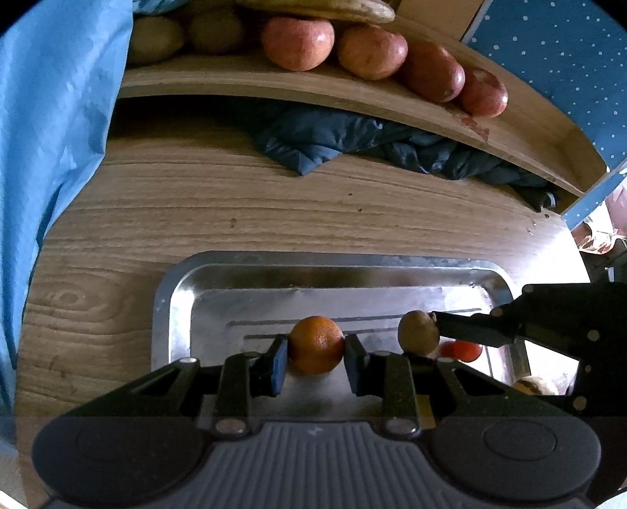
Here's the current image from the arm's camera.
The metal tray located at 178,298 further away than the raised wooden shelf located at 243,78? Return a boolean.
false
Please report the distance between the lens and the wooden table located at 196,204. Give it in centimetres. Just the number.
20.1
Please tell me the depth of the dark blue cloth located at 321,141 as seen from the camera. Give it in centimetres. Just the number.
23.3
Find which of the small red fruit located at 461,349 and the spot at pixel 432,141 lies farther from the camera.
spot at pixel 432,141
